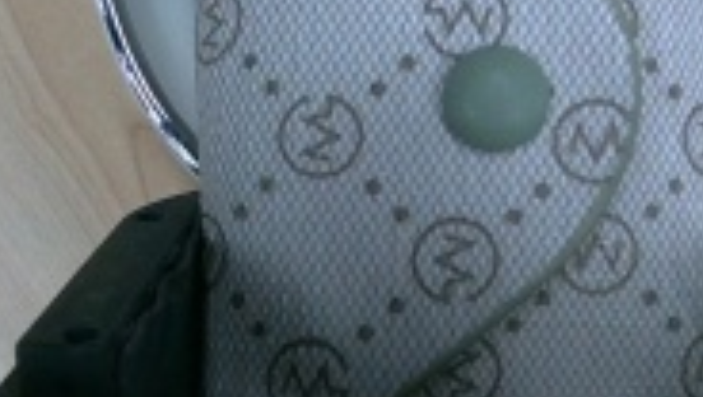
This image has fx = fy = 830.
Q: camera to pixel column 334, row 104 distance pls
a. 111mm b. 165mm c. 74mm
A: c. 74mm
Q: Estimate how far from the lens pixel column 483, row 154 is.
a. 155mm b. 73mm c. 328mm
A: b. 73mm
Q: Need to know if pixel column 154, row 74 is further from the camera than pixel column 479, row 9.
a. No b. Yes
A: b. Yes
Q: Can you estimate how far pixel column 483, row 154 is from pixel column 590, row 120, in millimeters? Roughly is fine.
A: 10mm
Q: Pixel column 154, row 74 and pixel column 628, row 146: distance?
a. 83mm b. 27mm c. 48mm
A: a. 83mm
Q: Camera distance of pixel column 628, row 146?
a. 279mm b. 74mm c. 143mm d. 542mm
A: b. 74mm
